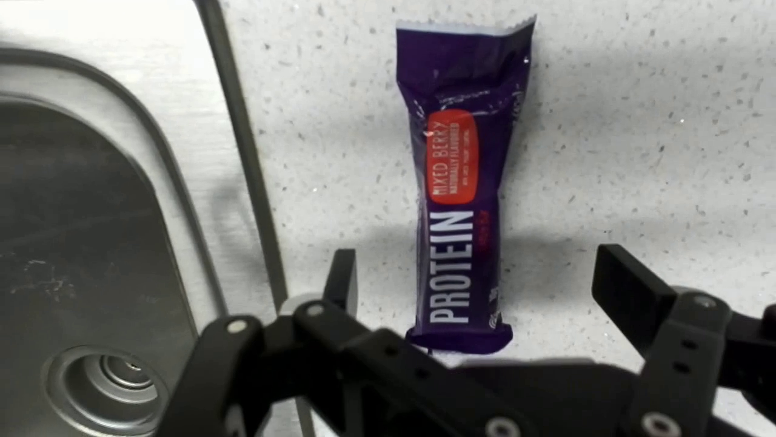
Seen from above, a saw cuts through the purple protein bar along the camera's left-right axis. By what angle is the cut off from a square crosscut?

4 degrees

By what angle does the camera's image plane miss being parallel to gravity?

65 degrees

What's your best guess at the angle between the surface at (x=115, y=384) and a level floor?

7 degrees

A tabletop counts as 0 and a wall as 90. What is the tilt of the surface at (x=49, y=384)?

23 degrees

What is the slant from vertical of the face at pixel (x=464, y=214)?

86 degrees

